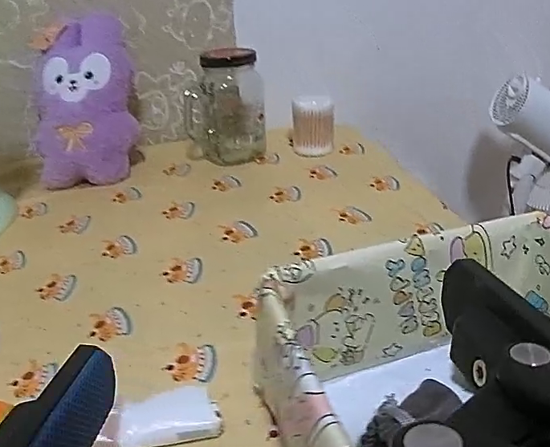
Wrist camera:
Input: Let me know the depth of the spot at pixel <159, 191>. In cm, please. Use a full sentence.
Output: Measured from the camera, the spot at pixel <159, 191> is 57.7 centimetres away.
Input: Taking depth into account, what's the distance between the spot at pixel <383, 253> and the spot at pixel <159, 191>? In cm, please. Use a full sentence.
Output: A straight line from the spot at pixel <383, 253> to the spot at pixel <159, 191> would be 37.3 centimetres long.
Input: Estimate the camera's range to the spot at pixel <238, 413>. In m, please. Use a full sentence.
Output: The distance between the lens and the spot at pixel <238, 413> is 0.293 metres.
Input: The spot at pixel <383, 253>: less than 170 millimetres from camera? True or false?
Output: False.
